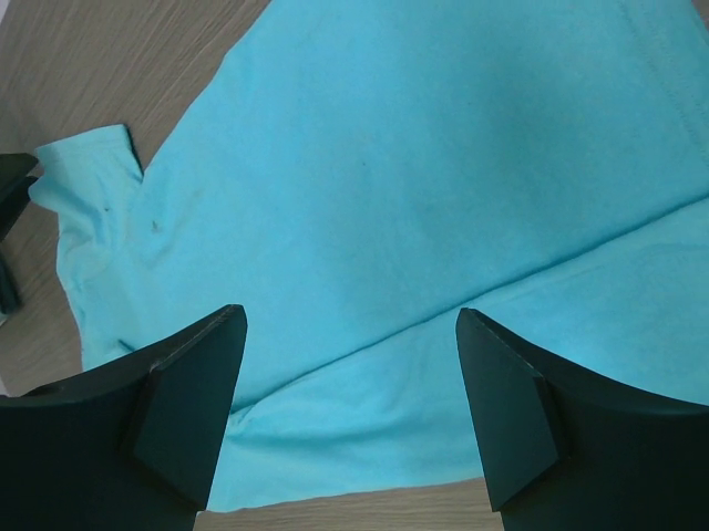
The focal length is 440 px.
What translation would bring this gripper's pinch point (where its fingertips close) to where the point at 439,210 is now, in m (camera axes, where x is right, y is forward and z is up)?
(0.050, 0.099, 0.049)

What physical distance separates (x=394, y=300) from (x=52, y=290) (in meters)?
0.47

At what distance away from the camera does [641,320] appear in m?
0.21

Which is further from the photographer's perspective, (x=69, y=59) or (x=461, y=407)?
(x=69, y=59)

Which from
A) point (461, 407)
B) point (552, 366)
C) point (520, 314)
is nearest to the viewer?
point (552, 366)

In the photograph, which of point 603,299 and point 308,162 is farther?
point 308,162

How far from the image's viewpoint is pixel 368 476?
0.33m

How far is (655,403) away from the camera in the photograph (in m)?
0.07

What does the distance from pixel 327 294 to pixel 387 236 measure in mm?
66

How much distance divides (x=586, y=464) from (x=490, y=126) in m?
0.19

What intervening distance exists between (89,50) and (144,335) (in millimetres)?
272

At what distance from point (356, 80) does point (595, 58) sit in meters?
0.13

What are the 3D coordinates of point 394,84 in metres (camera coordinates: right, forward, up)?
(0.022, 0.244, 0.102)

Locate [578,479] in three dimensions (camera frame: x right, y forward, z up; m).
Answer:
(0.036, 0.069, -0.035)

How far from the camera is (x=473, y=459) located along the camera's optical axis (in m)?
0.28

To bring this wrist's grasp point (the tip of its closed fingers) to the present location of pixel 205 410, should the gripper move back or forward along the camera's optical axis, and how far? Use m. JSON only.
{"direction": "back", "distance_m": 0.036}

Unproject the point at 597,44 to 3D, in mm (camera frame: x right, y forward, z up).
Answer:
(108, 191, 98)

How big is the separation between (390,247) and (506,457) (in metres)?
0.18

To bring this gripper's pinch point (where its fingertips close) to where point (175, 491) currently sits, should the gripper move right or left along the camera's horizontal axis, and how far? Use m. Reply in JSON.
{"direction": "left", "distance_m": 0.037}

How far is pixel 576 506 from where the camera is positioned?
2.88 inches

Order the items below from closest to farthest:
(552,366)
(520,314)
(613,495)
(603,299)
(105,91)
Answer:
1. (613,495)
2. (552,366)
3. (603,299)
4. (520,314)
5. (105,91)

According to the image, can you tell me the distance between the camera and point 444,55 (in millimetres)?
226

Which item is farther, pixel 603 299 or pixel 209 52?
pixel 209 52

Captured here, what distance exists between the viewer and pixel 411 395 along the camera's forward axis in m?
0.29

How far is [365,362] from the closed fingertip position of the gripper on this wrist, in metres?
0.16

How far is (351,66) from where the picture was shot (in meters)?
0.26

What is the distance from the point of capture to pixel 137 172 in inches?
15.18
